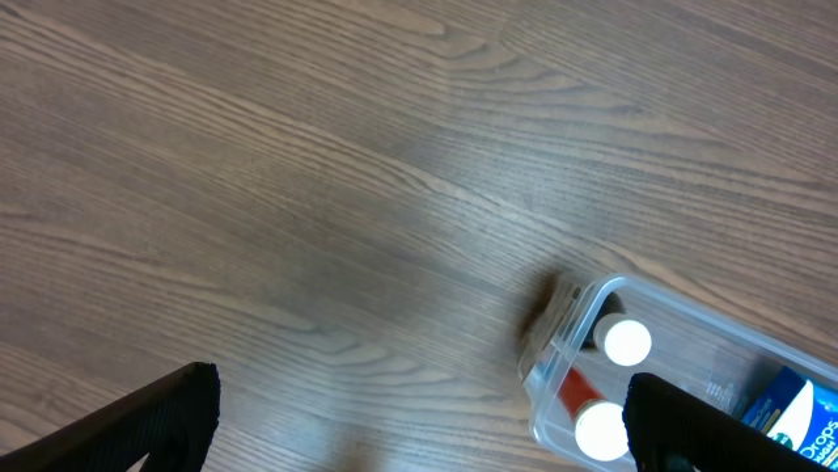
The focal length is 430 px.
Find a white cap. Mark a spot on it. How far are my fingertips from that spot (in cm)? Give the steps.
Where the fingertips would meet: pixel (417, 388), depth: about 9.5 cm
White cap: pixel (621, 333), depth: about 26.5 cm
Forward = object depth - fingertip depth = 26.5 - 9.5 = 17.0 cm
Right of the fingertips: about 12.6 cm
Down from the fingertips: about 2.6 cm
Distance = sqrt(forward^2 + right^2 + down^2) = sqrt(17.0^2 + 12.6^2 + 2.6^2) = 21.3 cm
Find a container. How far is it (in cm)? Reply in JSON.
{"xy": [714, 358], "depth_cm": 38.6}
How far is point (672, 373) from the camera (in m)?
0.386
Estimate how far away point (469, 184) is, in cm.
37.1
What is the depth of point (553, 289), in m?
0.379
